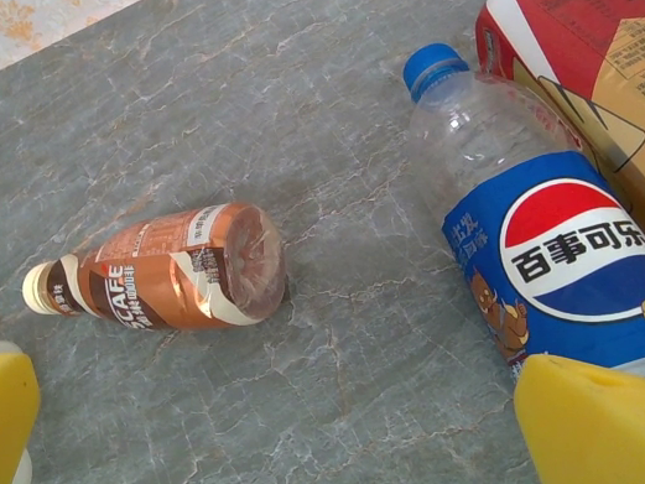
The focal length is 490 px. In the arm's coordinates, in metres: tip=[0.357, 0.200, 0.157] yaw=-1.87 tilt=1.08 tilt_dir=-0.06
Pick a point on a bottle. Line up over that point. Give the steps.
Bottle: pixel (565, 276)
Where the gripper would land: (412, 444)
Gap right in the picture ≈ 0.067 m
Gap up in the picture ≈ 0.042 m
Picture right, in the arm's axes = (cos(yaw), sin(yaw)) = (cos(-1.87), sin(-1.87)) = (-0.295, -0.956)
Picture up, in the arm's axes = (-sin(yaw), cos(yaw)) = (0.956, -0.295)
Move = gap right × picture right + gap up × picture up = 0.067 × (-0.295, -0.956) + 0.042 × (0.956, -0.295) = (0.020, -0.076) m
Target = tip + move = (0.357, 0.200) + (0.020, -0.076) = (0.377, 0.124) m
Length of the move = √(0.020² + (-0.076)²) = 0.079 m
Lined up before moving (within 0.02 m)? 0.079 ≥ 0.02, so no
